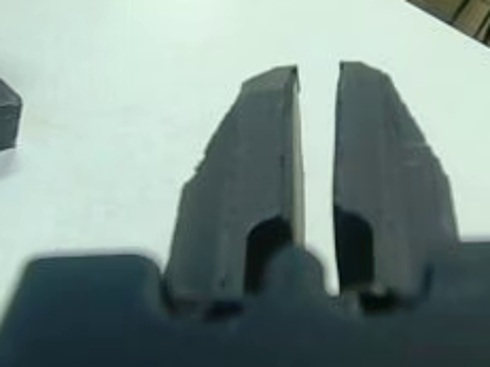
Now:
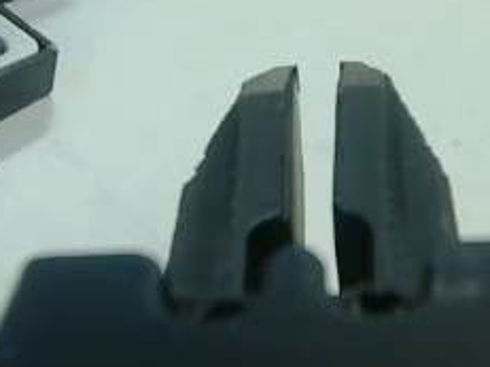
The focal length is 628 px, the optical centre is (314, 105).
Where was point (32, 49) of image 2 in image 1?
out of view
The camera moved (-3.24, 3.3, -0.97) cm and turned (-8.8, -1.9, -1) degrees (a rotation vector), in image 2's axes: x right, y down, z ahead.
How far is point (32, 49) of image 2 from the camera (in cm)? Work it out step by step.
In image 1: out of view, so can't triangulate
Depth ≈ 19.7 cm
